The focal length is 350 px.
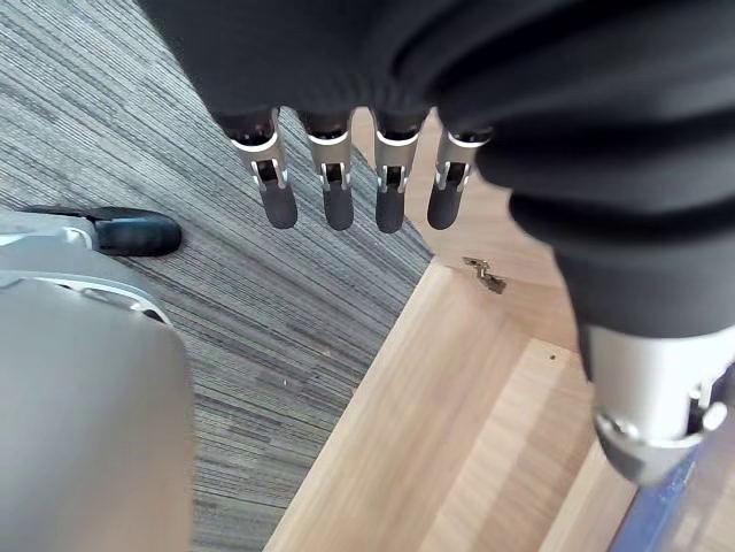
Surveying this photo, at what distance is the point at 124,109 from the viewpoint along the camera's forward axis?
48.8cm

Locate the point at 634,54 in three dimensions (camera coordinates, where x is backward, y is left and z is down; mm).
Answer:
(-33, -25, -22)

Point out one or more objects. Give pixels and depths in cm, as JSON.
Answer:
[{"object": "grey carpet", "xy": [265, 323], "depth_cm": 64.3}]

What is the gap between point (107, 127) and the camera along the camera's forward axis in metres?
0.482

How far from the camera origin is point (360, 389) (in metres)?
0.755

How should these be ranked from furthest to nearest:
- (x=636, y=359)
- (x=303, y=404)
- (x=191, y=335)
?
(x=303, y=404) > (x=191, y=335) > (x=636, y=359)

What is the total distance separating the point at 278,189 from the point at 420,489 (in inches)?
33.89

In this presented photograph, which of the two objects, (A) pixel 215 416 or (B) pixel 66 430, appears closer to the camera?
(B) pixel 66 430

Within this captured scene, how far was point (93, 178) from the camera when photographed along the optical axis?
1.593 ft

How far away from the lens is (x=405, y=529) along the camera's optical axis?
814 mm

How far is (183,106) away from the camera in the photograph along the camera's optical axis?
1.712ft

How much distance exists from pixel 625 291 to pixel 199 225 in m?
0.615

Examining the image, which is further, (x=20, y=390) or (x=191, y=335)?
(x=191, y=335)

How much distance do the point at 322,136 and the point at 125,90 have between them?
21.24 inches

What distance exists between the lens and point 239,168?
1.887ft

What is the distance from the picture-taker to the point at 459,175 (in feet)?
0.442

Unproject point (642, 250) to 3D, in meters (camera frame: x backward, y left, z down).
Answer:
(-0.039, -0.029, -0.004)

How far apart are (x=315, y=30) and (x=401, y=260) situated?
28.44 inches
